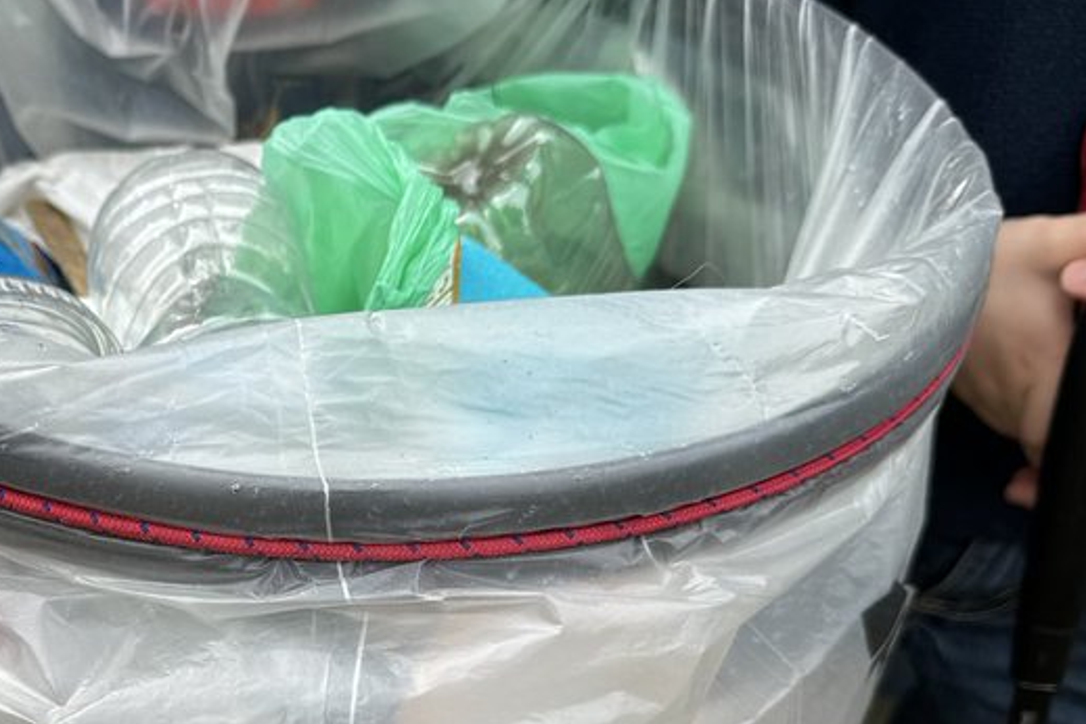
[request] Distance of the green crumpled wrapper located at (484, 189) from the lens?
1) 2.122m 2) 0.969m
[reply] 2) 0.969m
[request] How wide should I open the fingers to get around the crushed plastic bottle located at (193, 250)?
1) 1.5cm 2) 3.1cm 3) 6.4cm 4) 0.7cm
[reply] 3) 6.4cm
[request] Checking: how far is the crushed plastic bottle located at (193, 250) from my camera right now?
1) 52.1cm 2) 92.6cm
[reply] 2) 92.6cm
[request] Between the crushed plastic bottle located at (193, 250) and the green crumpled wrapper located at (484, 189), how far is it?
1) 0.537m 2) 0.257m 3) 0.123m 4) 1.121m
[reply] 3) 0.123m
